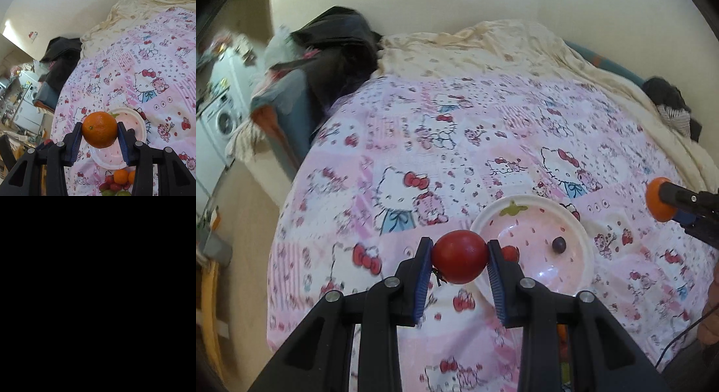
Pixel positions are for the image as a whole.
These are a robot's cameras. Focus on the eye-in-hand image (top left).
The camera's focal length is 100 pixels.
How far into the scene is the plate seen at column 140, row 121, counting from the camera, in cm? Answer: 26.3 centimeters
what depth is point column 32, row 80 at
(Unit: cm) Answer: 265.0 centimeters
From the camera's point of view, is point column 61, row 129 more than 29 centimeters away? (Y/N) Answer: Y
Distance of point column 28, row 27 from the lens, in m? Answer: 1.080 meters
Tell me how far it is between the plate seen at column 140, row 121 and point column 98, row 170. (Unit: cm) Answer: 20.4 centimeters
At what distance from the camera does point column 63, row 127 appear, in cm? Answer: 47.7 centimeters
